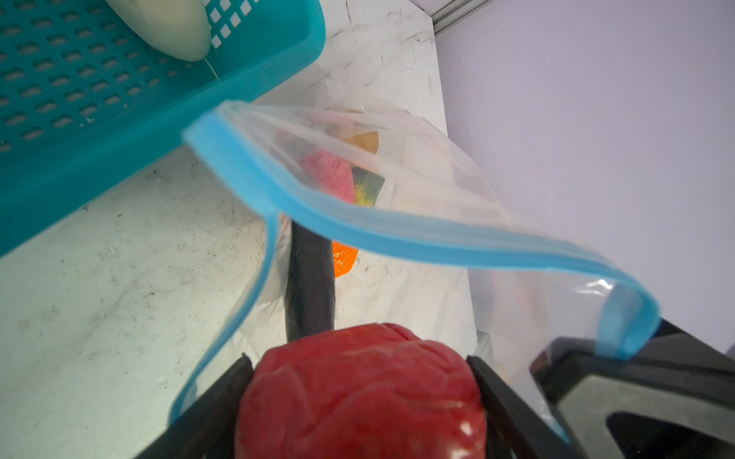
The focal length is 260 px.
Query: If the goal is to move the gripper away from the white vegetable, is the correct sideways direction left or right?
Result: right
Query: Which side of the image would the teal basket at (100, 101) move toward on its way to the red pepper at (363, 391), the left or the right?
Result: right
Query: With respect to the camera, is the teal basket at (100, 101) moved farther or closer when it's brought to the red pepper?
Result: closer
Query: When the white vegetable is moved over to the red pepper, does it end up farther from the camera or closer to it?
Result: closer
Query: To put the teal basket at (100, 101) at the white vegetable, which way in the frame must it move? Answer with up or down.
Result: up
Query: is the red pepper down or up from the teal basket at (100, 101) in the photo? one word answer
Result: down
